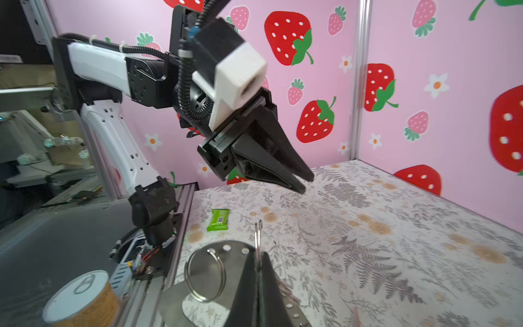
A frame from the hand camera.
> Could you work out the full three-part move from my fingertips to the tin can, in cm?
left: 26.7, down: 21.5, forward: 10.2
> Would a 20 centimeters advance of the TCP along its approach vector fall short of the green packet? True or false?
true
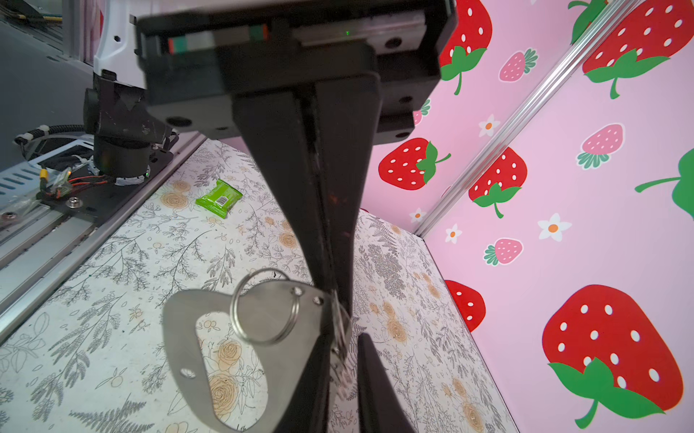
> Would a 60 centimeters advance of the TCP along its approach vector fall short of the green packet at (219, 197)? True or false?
false
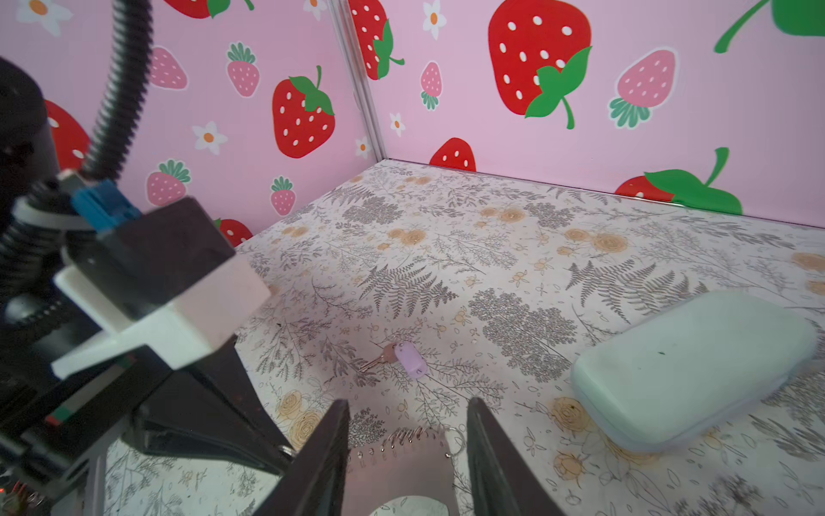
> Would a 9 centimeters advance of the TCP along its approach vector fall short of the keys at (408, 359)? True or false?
true
